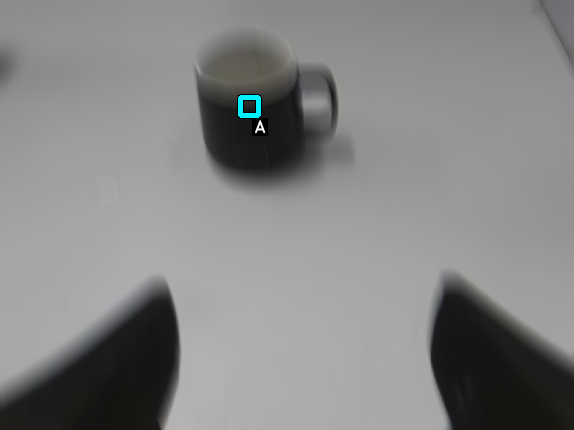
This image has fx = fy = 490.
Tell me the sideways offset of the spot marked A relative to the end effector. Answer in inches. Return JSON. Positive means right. {"right_in": -1.5}
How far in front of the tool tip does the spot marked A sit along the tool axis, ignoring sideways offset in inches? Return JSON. {"result_in": 10.7}
